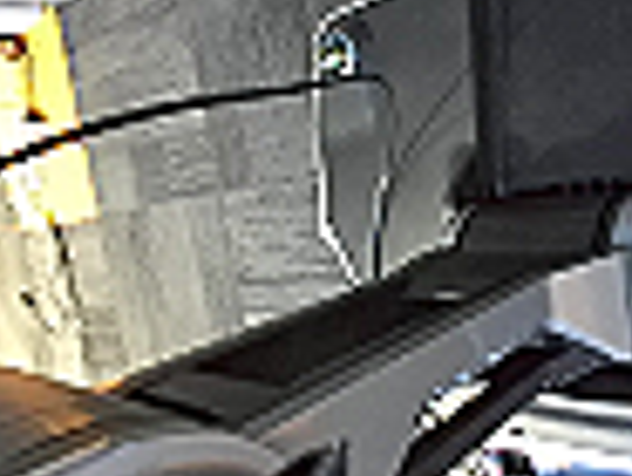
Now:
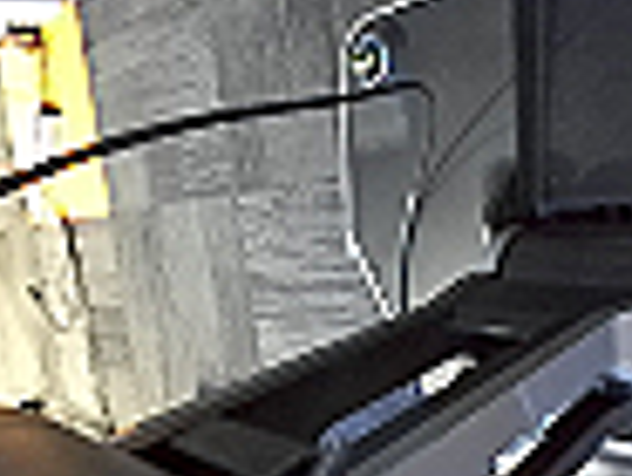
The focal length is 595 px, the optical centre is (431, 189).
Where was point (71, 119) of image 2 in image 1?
[56, 124]
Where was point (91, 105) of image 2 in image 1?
[74, 111]
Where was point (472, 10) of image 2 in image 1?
[433, 4]
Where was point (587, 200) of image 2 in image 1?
[543, 180]
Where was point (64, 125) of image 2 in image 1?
[49, 131]
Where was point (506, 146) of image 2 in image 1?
[466, 132]
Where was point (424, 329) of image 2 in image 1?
[382, 298]
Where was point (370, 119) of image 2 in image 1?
[341, 111]
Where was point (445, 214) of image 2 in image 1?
[412, 198]
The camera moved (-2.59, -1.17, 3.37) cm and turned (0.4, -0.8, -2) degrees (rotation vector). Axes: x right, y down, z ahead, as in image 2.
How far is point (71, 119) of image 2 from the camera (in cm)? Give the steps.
Same point in image 1: (56, 124)
Lens distortion: small
With the camera's turn undone = (56, 124) rotated by (-0.4, 0.8, 2) degrees = (70, 116)
Disparity in y = 116 − 119 = -3 px, too small to triangulate
Depth ≈ 175.4 cm
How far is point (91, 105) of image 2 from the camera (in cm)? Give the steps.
Same point in image 1: (74, 111)
Lens distortion: small
With the camera's turn undone = (74, 111) rotated by (-0.4, 0.8, 2) degrees = (88, 104)
Disparity in x = 88 − 91 = -3 px, too small to triangulate
Depth ≈ 166.2 cm
